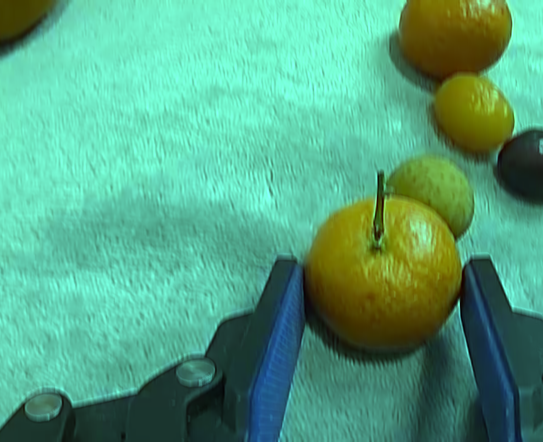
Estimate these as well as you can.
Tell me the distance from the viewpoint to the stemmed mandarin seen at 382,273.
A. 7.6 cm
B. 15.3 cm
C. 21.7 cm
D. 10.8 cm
D
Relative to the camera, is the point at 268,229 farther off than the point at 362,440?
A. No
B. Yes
B
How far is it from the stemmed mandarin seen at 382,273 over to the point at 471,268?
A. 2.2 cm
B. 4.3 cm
A
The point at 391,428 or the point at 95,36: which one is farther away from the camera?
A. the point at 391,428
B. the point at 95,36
B
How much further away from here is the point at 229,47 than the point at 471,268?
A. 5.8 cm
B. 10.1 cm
A
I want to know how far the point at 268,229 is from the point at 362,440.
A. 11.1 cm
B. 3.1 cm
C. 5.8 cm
C
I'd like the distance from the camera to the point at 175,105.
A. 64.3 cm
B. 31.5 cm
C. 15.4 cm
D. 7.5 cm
C
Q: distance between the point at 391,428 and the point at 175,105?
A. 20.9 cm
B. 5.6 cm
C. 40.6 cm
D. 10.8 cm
D
